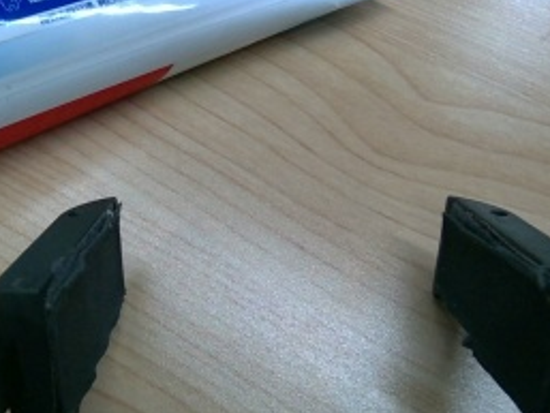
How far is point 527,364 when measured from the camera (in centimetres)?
7.0

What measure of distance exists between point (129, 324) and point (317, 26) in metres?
0.11

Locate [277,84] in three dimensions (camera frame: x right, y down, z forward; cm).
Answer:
(0.0, -3.6, 13.6)

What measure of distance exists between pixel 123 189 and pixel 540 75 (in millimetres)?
125

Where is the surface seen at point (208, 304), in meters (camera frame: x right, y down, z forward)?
(-0.015, 0.022, 0.104)

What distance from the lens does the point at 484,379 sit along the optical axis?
10.0 cm

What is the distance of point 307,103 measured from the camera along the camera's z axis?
13.3 centimetres

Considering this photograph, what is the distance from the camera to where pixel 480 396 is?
0.10m

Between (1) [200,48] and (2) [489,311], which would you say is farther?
(1) [200,48]

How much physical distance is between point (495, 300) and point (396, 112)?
0.07 metres

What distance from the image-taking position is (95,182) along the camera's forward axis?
11.7 cm

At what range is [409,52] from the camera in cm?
14.5

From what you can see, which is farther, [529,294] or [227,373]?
[227,373]

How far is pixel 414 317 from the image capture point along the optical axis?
0.10m

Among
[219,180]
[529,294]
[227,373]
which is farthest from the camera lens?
[219,180]

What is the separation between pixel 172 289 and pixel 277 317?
0.080ft

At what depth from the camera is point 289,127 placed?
12.9cm
